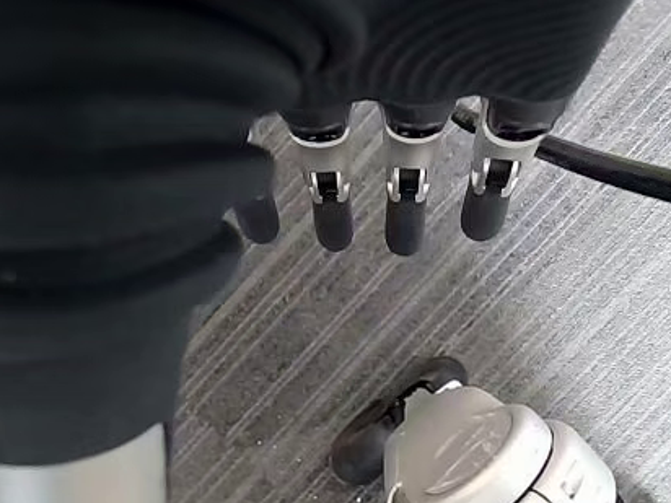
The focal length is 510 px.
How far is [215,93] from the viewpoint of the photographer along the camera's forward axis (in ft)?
0.20

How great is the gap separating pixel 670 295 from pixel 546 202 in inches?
6.78

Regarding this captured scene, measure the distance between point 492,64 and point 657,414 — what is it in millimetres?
625

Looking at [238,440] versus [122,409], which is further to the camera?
[238,440]

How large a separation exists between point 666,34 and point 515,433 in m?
0.52

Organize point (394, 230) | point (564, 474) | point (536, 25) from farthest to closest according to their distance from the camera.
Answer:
point (564, 474) → point (394, 230) → point (536, 25)

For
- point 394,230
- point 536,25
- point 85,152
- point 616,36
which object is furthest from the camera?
point 616,36

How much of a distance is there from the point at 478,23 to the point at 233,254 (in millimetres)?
48

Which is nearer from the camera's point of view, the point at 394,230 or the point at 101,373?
the point at 101,373

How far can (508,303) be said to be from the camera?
58.2 centimetres

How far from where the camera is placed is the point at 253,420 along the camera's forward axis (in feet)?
2.05

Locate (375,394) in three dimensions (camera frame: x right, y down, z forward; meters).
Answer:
(0.048, 0.173, 0.605)

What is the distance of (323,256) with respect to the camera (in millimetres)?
612

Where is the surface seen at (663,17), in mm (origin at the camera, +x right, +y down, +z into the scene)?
(349, -248, 562)

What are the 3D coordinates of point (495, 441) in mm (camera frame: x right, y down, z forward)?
(84, 99, 256)

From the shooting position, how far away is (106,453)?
0.07m

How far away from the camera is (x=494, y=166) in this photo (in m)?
0.16

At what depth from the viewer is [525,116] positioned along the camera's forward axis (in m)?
0.13

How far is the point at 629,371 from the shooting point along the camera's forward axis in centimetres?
56.5

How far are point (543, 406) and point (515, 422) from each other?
36.3 cm

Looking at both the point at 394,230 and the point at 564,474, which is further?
the point at 564,474

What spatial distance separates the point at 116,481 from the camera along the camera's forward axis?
0.225 ft

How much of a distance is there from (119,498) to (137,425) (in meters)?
0.01
